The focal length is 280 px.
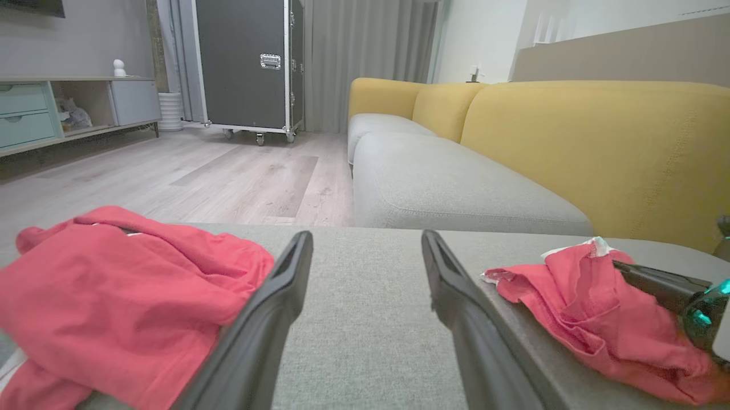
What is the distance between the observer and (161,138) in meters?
2.417

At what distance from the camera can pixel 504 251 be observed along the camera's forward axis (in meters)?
0.378

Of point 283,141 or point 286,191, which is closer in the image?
point 286,191

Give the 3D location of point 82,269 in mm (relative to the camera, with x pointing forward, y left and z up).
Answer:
(175, 186, -34)

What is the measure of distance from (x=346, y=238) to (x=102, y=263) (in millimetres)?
253

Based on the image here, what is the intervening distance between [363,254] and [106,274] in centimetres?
23.5

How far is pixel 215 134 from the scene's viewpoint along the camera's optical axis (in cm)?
277.8

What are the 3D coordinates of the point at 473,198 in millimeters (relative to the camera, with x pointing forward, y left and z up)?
(663, -257, 45)

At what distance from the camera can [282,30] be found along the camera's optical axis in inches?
83.63

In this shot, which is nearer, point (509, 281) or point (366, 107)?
point (509, 281)

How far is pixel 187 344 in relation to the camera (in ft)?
0.612

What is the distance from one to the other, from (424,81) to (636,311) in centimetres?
369.7

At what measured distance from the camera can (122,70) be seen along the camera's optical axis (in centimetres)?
213.7

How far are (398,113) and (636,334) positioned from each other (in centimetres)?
270.0

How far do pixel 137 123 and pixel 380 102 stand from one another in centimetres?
203.0

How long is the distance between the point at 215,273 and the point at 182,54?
3826 mm

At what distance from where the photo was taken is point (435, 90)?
208.3 centimetres

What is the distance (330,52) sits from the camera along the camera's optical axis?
320.3 cm

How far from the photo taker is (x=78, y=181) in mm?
1387

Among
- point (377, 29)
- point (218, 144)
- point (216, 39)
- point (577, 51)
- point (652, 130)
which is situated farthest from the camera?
point (377, 29)

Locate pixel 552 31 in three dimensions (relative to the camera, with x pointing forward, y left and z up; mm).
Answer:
(1544, -1069, 1072)

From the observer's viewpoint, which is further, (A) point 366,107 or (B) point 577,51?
(A) point 366,107

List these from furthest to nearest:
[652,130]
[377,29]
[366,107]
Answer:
[377,29] > [366,107] > [652,130]
